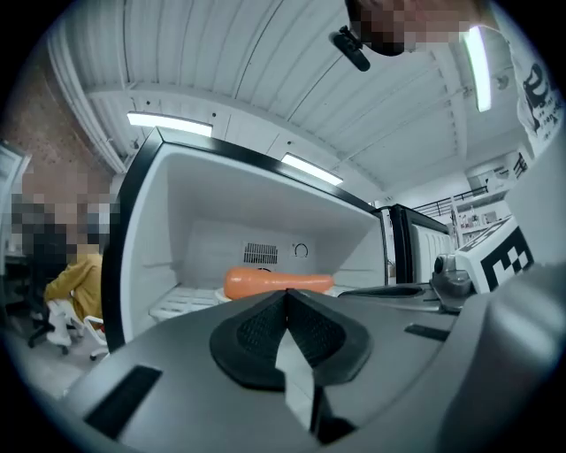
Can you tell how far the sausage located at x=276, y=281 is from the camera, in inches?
Its depth is about 6.6 inches.
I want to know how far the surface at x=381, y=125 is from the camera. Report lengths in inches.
Around 54.3 inches.
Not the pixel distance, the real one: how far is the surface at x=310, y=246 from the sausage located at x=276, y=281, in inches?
That's roughly 10.0 inches.
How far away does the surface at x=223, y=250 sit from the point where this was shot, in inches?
The camera is 11.2 inches from the surface at x=223, y=250.
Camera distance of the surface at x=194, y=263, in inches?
Somewhere near 9.7 inches.
